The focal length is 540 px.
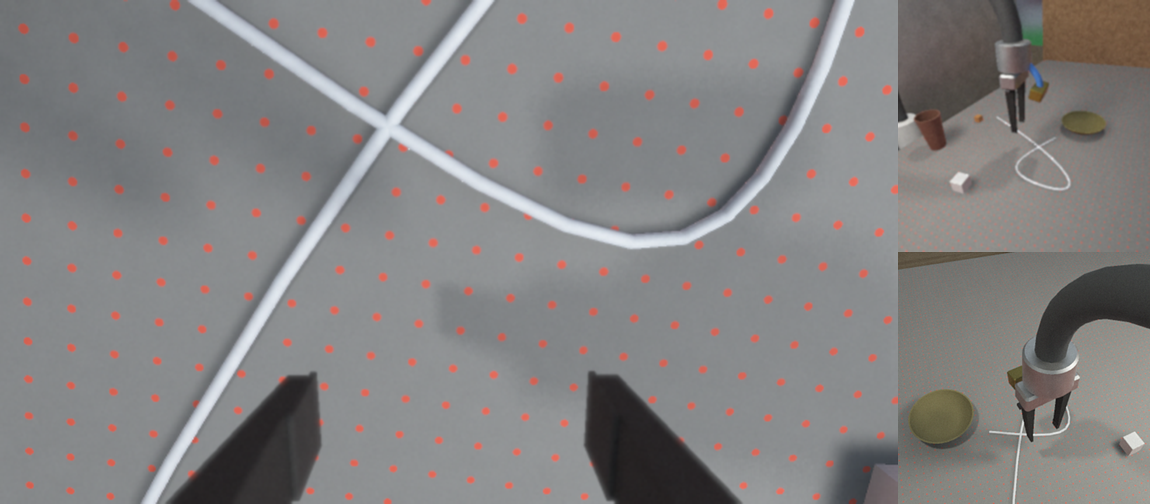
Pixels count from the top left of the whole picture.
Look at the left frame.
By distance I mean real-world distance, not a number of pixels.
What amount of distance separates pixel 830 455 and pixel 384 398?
0.490ft

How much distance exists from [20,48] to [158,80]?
37 millimetres

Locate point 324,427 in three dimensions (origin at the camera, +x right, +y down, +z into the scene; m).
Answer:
(-0.040, 0.057, 0.176)

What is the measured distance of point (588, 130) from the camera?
0.15m

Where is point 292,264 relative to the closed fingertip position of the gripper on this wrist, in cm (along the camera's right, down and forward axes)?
(-4.6, -2.5, 6.1)

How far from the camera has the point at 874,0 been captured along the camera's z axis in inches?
5.74

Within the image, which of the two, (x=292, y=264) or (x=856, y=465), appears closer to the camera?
(x=292, y=264)

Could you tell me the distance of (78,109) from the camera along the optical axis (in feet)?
0.49

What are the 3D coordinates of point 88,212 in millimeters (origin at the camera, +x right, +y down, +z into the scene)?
(-104, -11, 157)

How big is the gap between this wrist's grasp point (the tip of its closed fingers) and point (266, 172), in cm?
9.4

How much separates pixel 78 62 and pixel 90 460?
0.12 m

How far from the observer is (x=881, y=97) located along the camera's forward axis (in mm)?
152

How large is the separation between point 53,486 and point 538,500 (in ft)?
0.53

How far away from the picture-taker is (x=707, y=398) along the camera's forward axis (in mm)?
175

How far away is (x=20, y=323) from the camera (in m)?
0.17

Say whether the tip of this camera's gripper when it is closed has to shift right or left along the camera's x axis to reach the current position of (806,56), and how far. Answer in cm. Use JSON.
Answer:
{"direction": "right", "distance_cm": 9.8}

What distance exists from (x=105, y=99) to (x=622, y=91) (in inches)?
5.62

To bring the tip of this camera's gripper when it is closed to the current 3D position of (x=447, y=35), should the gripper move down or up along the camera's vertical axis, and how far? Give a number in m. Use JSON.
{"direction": "up", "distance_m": 0.085}

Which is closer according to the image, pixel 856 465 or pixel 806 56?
pixel 806 56

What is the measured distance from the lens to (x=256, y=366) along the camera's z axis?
0.17 metres

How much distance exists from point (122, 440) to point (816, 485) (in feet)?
0.76

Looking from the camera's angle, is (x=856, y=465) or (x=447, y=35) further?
(x=856, y=465)

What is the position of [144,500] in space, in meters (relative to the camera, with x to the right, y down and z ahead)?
(-0.099, 0.081, 0.177)

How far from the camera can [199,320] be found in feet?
0.54

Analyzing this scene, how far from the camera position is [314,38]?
0.480 ft
